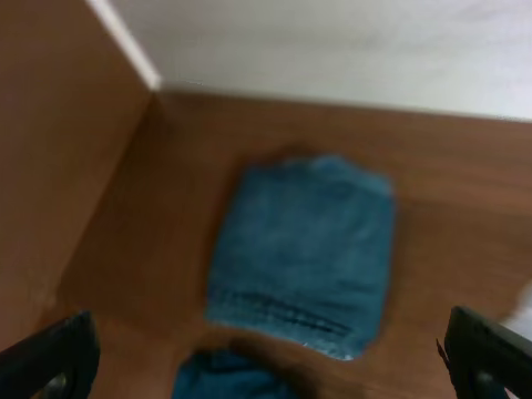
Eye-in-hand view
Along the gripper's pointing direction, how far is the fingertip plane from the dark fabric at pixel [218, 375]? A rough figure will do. 8 in
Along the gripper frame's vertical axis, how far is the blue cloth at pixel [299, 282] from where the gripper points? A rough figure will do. Down by 8 in
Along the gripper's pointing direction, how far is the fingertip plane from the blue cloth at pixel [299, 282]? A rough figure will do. 11 in
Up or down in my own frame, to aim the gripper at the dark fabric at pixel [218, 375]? Down
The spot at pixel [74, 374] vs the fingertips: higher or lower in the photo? Lower
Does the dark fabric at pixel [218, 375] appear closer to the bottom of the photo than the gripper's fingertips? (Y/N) Y
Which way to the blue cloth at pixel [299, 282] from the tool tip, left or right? Right
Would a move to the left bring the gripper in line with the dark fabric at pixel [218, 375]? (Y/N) Y
